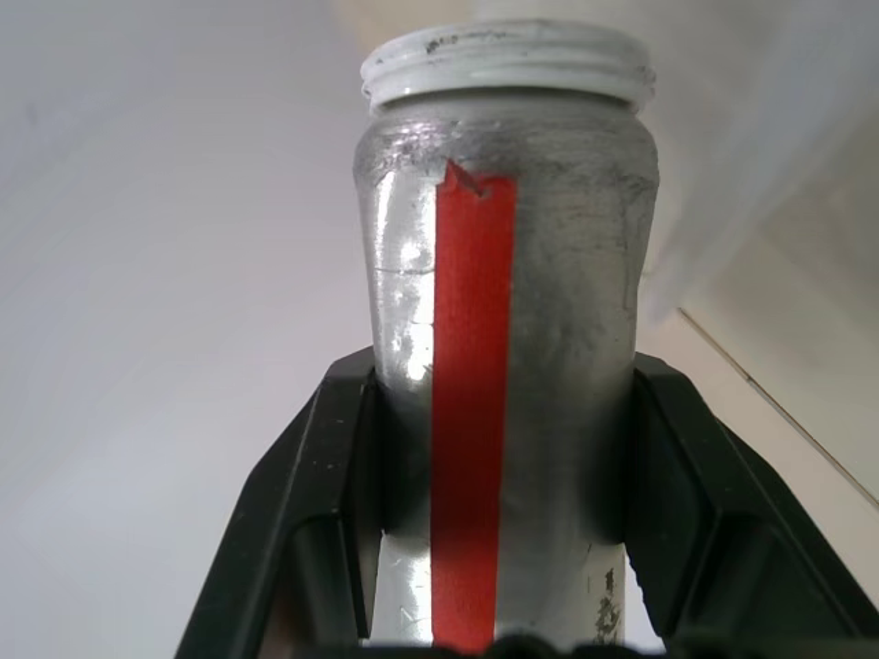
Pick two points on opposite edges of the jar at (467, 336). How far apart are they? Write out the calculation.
Physical span ≈ 3.5 cm
Edge pixels: (374, 339), (635, 331)
Apparent span = sqrt((635 - 374)^2 + (339 - 331)^2) = 261 px
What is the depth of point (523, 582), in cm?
7.5
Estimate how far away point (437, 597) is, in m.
0.076
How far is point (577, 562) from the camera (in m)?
0.077
